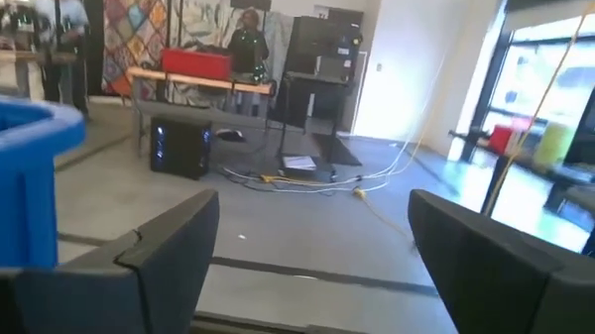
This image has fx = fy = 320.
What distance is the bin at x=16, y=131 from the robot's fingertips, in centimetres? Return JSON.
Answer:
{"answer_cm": 16.1}
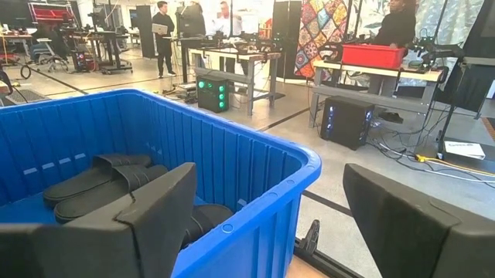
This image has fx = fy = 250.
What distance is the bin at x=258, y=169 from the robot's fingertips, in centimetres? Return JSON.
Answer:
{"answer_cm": 28.9}
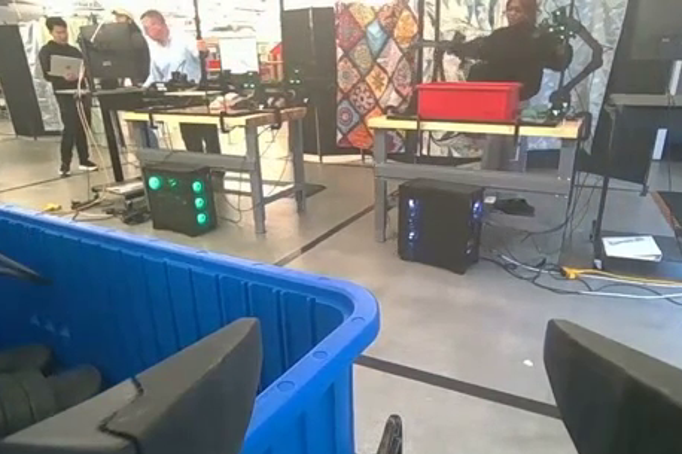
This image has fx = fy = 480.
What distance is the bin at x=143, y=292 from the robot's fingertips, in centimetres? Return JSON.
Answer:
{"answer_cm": 40.6}
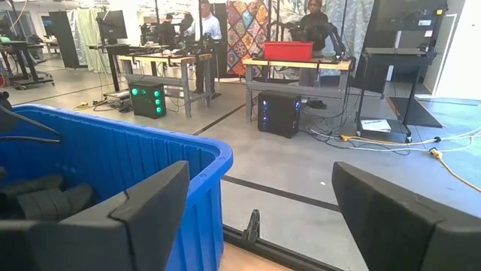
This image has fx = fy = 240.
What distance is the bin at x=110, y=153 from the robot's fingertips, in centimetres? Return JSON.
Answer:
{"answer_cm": 45.0}
